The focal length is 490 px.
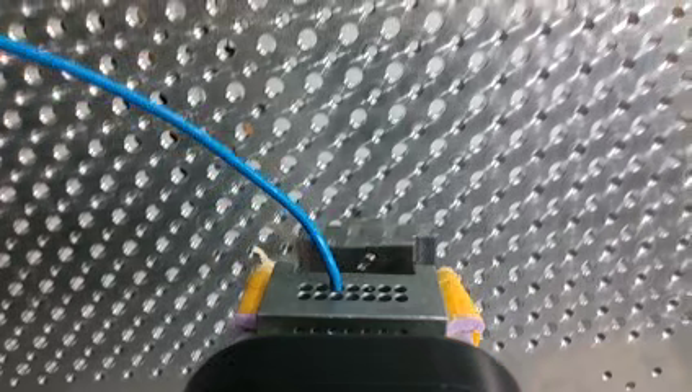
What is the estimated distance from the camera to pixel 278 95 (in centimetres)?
24.8

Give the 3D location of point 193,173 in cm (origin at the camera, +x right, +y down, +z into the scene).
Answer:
(-8.4, -1.9, 26.7)

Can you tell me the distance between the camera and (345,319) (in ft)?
0.363

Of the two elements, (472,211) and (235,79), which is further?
(472,211)

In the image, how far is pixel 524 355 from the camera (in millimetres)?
307

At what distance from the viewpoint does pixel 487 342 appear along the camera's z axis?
0.304m

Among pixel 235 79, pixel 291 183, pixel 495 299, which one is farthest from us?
pixel 495 299

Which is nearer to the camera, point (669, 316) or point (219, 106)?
point (219, 106)

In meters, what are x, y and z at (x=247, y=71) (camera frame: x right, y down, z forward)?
(-0.050, -0.069, 0.246)

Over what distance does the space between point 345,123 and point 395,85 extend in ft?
0.104

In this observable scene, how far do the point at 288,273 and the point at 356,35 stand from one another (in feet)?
0.490

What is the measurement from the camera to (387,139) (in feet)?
0.838

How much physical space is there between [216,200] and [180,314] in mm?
83

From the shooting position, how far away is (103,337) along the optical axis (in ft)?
1.037

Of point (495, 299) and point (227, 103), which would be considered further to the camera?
point (495, 299)

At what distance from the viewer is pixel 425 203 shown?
0.270m

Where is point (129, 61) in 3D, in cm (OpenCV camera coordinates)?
(-10.8, -7.3, 24.4)

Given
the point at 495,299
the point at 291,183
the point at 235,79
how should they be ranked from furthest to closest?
the point at 495,299, the point at 291,183, the point at 235,79

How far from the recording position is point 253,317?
0.116 meters

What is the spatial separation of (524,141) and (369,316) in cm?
17.8

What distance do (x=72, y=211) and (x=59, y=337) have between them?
0.093 meters

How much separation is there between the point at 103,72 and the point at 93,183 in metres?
0.062

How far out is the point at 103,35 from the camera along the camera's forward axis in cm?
24.0
